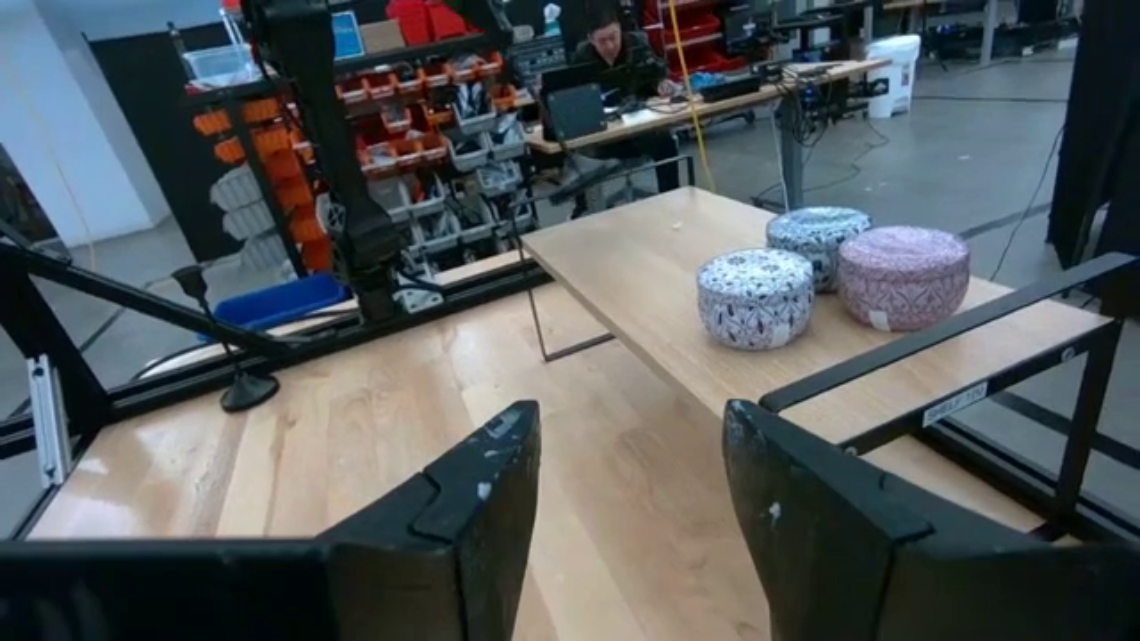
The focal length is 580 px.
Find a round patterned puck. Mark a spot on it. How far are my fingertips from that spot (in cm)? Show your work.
Where the fingertips would meet: pixel (627, 422), depth: about 10.9 cm
Round patterned puck: pixel (754, 282), depth: about 29.8 cm
Ahead = object depth - fingertip depth = 29.8 - 10.9 = 18.9 cm
Right of the fingertips: about 8.4 cm
Down from the fingertips: about -4.0 cm
Total distance = sqrt(ahead^2 + right^2 + down^2) = sqrt(18.9^2 + 8.4^2 + (-4.0)^2) = 21.1 cm
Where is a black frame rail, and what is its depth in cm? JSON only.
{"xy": [1046, 490], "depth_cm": 34.6}
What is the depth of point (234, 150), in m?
2.487
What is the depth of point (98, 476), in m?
0.605
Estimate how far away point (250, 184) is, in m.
2.514
